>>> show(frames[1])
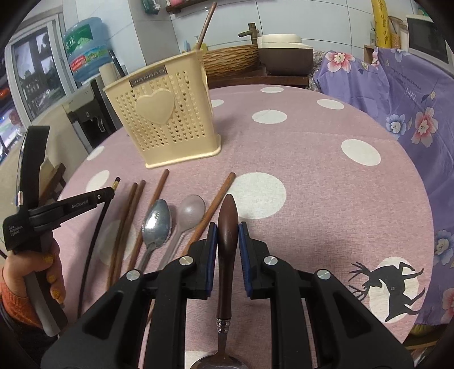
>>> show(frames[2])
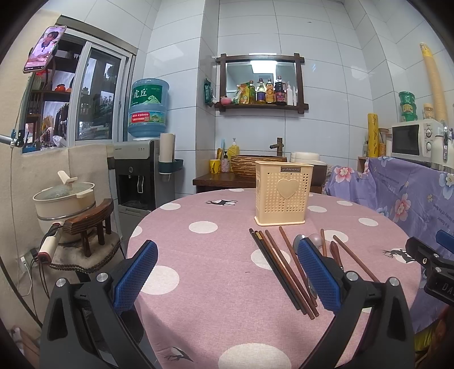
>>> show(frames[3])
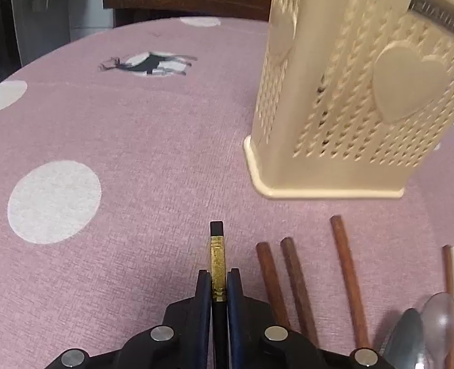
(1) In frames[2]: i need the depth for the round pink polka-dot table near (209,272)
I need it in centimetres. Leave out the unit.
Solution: 25.1
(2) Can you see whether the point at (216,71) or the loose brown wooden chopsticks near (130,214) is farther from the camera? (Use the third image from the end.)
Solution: point at (216,71)
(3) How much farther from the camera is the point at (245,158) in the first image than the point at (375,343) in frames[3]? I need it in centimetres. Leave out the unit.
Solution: 11.7
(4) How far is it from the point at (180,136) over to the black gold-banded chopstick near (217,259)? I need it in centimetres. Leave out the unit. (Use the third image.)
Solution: 12.1
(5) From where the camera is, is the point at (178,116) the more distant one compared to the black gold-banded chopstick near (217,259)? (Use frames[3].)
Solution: Yes
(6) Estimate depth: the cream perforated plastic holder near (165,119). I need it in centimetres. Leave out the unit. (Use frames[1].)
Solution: 21.5
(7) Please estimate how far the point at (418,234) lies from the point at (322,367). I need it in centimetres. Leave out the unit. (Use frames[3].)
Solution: 17.5
